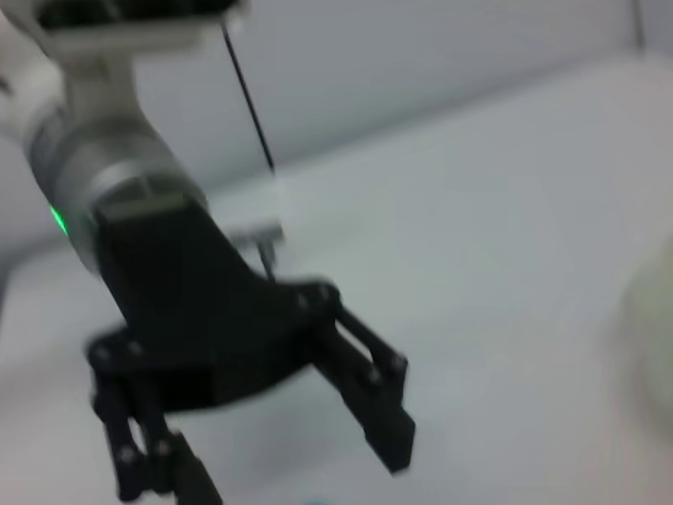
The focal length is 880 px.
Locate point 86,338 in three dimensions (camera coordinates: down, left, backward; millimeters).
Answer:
(59, 170, -599)

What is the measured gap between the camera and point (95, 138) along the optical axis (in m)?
0.367

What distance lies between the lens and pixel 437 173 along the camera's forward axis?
2.245 feet

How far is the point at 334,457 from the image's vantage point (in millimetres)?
432

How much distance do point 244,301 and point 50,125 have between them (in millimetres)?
136

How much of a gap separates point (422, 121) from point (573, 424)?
422 millimetres

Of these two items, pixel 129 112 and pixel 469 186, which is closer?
pixel 129 112

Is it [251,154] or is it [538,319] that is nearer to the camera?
[538,319]

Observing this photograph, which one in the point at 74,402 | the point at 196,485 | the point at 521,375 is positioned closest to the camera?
the point at 196,485

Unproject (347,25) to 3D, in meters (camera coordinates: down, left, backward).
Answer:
(-0.196, -0.009, -0.759)

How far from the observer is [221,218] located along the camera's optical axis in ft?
2.346

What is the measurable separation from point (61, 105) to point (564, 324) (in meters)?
0.280

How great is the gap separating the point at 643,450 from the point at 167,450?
0.221 m

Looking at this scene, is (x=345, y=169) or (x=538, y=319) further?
(x=345, y=169)

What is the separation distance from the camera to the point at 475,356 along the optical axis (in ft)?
1.549

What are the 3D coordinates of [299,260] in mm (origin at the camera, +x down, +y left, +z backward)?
(6, 26, -619)

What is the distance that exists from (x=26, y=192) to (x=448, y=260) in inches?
14.85

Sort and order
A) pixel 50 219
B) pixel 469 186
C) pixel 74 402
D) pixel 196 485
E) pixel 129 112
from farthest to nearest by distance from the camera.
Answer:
pixel 50 219 → pixel 469 186 → pixel 74 402 → pixel 129 112 → pixel 196 485

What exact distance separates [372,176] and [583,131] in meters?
0.168

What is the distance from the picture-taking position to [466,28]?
77.9 cm

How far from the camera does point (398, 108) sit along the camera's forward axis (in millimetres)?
804

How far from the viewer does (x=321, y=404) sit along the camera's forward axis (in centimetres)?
47.2

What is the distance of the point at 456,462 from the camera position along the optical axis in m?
0.408
